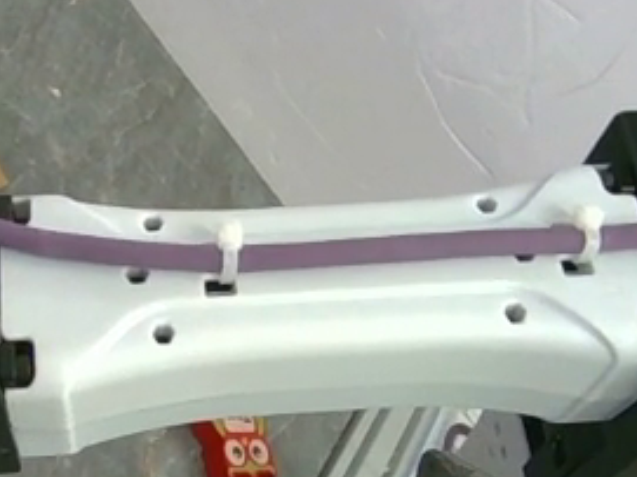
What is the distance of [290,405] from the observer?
28.7cm

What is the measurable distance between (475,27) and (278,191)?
8.39 inches

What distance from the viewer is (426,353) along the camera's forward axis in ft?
0.911

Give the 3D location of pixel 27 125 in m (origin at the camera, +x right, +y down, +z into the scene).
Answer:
(-0.192, -0.075, 0.657)

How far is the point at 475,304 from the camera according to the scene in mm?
281

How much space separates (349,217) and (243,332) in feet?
0.159

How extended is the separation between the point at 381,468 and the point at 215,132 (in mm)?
294

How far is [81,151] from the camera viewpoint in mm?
688

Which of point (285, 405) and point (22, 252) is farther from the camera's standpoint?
point (285, 405)

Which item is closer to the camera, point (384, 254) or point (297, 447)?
point (384, 254)

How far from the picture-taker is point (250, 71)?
0.856m

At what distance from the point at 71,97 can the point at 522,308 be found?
0.495 metres

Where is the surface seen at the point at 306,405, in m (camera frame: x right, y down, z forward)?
(-0.004, 0.047, 0.288)

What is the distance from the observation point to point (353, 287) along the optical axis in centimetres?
27.6

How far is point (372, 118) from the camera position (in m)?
0.841

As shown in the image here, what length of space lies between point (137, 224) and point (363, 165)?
0.591 m

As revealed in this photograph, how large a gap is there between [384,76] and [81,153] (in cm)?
25.7

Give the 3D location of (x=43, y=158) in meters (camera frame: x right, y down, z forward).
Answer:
(-0.181, -0.053, 0.656)

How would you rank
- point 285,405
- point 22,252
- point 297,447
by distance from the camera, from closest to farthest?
point 22,252 < point 285,405 < point 297,447

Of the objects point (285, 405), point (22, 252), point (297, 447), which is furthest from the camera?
point (297, 447)

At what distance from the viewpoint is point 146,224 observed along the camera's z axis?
0.282m

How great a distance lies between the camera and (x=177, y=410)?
0.911 feet
